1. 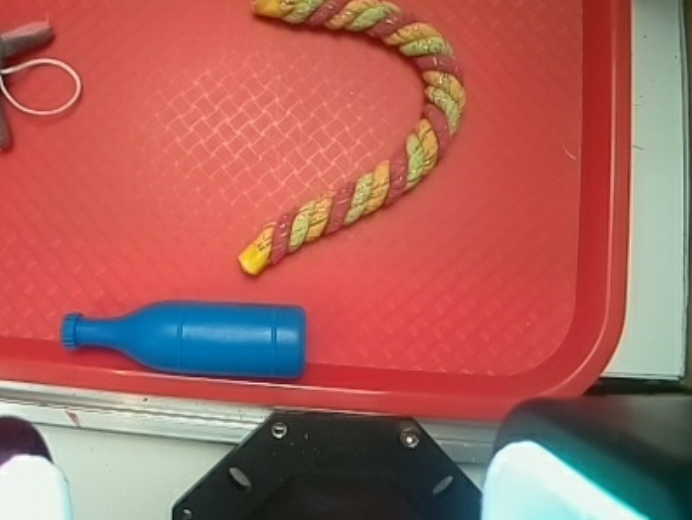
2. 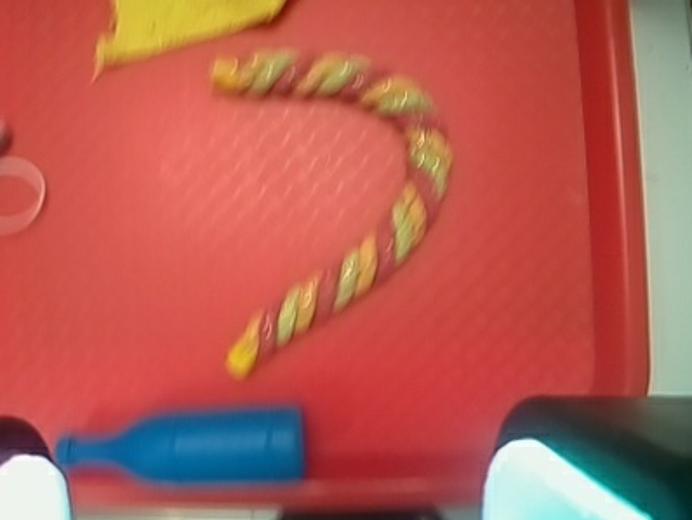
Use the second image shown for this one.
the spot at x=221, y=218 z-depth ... 260 millimetres
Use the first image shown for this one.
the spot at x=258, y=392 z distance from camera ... 262 millimetres
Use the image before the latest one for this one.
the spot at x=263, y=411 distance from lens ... 272 millimetres
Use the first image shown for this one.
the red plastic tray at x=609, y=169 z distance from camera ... 283 millimetres
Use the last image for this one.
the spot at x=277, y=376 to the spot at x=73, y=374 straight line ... 96 millimetres
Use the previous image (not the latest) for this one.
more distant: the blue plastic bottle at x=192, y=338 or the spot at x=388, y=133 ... the spot at x=388, y=133
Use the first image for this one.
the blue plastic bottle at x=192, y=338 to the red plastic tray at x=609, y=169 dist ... 209 millimetres
